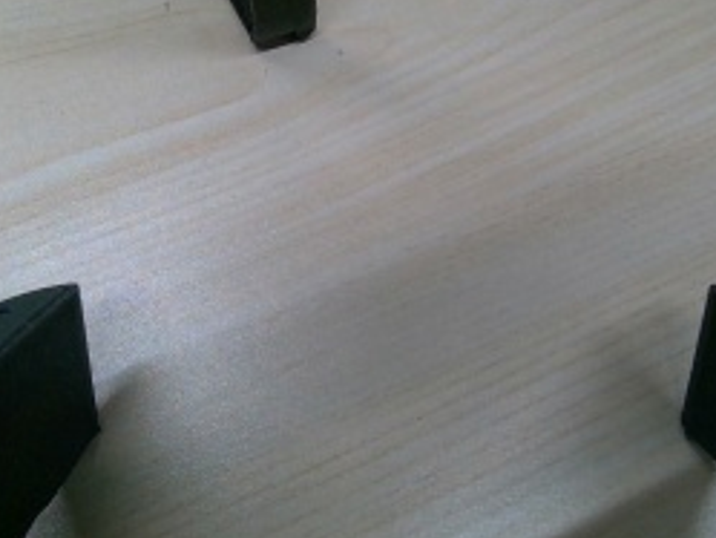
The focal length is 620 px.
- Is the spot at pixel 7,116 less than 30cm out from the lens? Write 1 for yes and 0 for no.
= 1
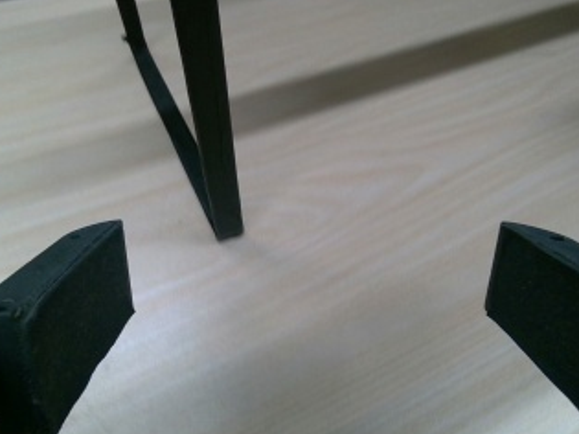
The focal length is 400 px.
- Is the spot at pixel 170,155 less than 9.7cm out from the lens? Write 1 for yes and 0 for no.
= 0
